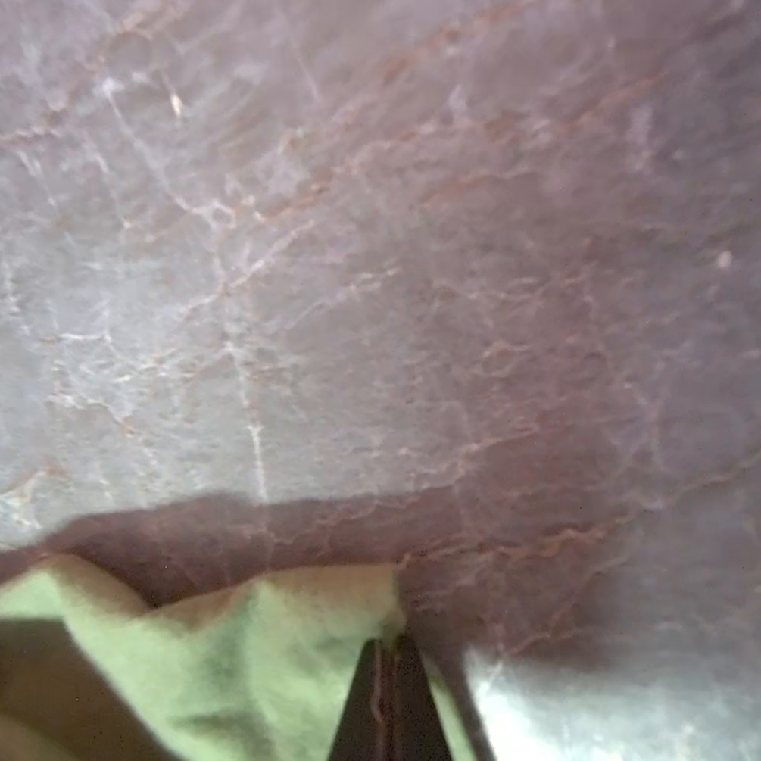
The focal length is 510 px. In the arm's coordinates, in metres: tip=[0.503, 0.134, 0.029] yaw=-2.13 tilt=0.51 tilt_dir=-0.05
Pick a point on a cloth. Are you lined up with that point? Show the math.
Cloth: pixel (54, 712)
Where the gripper would land: (390, 640)
Gap right in the image ≈ -0.079 m
Gap up in the image ≈ -0.024 m
Image right, in the arm's axes = (cos(yaw), sin(yaw)) = (cos(-2.13), sin(-2.13)) = (-0.531, -0.848)
Image up, in the arm's axes = (-sin(yaw), cos(yaw)) = (0.848, -0.531)
Move = gap right × image right + gap up × image up = -0.079 × (-0.531, -0.848) + (-0.024) × (0.848, -0.531) = (0.022, 0.080) m
New position = tip + move = (0.503, 0.134) + (0.022, 0.080) = (0.525, 0.214) m
Length of the move = √(0.022² + 0.080²) = 0.083 m
Lined up (within 0.02 m)? 0.083 ≥ 0.02, so no
